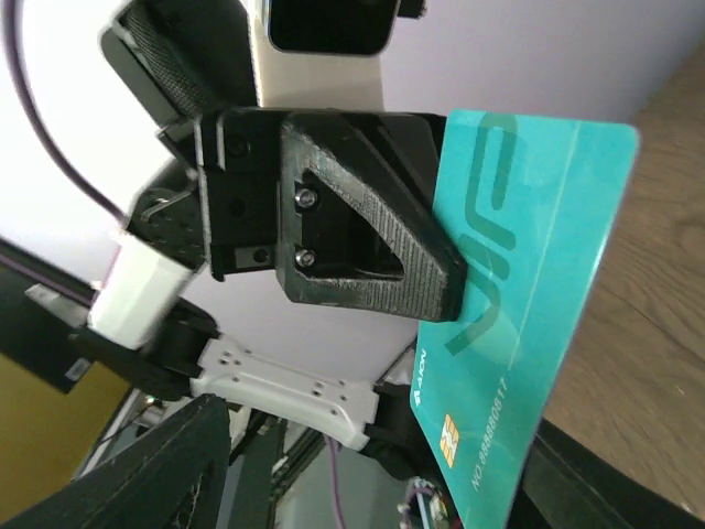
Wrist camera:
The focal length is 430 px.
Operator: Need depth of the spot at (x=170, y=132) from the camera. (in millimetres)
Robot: 227 mm
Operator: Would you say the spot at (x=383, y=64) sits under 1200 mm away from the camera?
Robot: yes
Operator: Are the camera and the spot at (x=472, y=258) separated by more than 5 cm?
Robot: yes
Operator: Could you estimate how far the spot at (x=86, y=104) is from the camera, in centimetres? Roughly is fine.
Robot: 61 cm
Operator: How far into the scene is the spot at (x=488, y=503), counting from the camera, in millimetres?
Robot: 89 mm
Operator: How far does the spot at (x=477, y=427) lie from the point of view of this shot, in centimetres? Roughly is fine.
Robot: 9 cm
